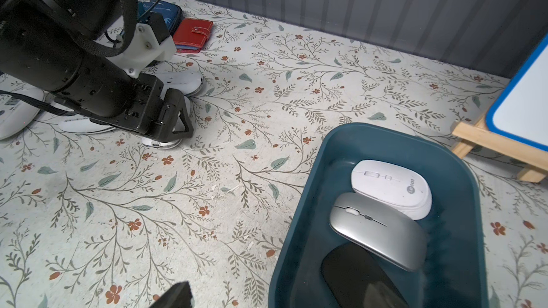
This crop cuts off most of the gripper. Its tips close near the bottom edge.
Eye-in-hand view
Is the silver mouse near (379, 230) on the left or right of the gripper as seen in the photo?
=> Right.
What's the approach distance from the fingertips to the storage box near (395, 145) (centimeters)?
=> 19.0 centimeters.
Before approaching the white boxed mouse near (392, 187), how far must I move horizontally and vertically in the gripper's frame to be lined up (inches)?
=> Right 5.3 inches / down 1.6 inches.
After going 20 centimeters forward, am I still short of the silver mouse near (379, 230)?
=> Nope.
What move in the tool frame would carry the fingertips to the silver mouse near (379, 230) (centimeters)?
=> Right 10.9 centimeters / down 6.9 centimeters / forward 12.3 centimeters.
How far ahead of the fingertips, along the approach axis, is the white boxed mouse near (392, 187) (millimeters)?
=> 162 millimeters.
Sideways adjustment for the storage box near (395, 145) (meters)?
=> Right 0.142 meters.
